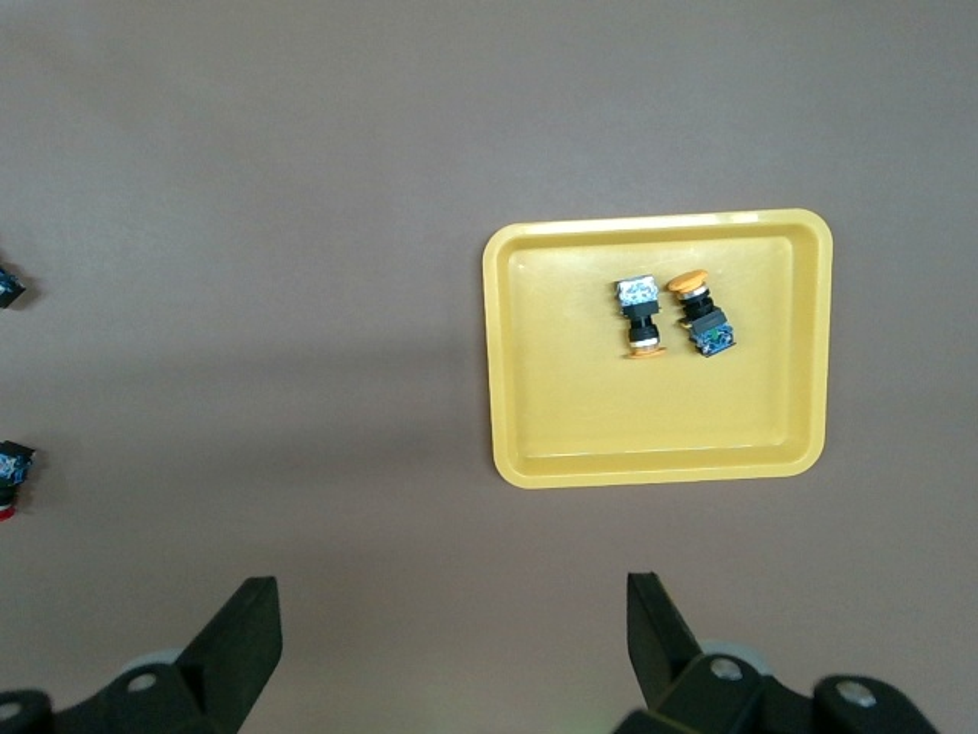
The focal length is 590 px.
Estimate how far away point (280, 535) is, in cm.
64.5
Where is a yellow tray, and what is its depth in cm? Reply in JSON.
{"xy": [592, 416], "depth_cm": 61.6}
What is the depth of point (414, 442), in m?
0.624
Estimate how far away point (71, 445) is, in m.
0.632
